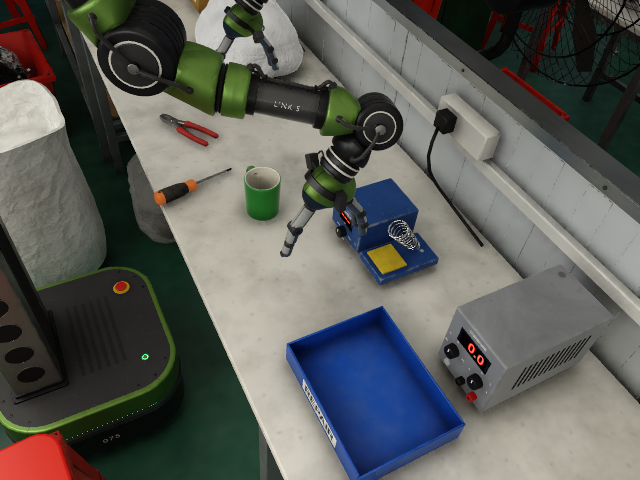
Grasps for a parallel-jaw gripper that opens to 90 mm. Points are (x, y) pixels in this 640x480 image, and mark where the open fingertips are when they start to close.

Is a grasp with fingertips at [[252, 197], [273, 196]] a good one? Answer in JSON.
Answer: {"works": false, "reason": "too_narrow"}

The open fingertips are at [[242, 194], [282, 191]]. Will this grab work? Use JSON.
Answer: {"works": true}

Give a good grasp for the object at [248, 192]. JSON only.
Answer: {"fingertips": [[243, 198], [283, 196]]}

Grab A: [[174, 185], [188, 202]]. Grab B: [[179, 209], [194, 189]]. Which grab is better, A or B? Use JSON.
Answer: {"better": "A", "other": "finger_hits_object"}

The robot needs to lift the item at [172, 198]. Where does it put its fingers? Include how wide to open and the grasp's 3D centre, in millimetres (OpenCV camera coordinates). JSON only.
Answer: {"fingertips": [[178, 182], [197, 196]], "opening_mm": 69, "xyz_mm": [-306, -117, 1303]}

